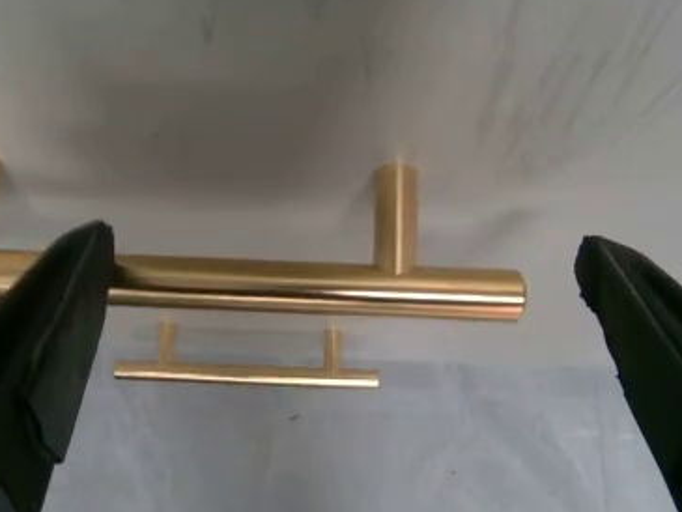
Looking through the camera, the surface at <511, 288> is about 140 millimeters away.
The camera sees the surface at <260, 462> at a depth of 477 millimeters.
Measured point to point, the surface at <92, 499> and the surface at <191, 423> are 93 millimeters apart.
Looking through the camera, the surface at <92, 499> is about 457 millimeters away.
From the lens, the surface at <191, 423> is about 481 millimeters away.
Seen from the camera, the surface at <318, 449> lies at a depth of 484 millimeters.
The distance from the camera to the surface at <206, 449> comes out to 476 millimeters.
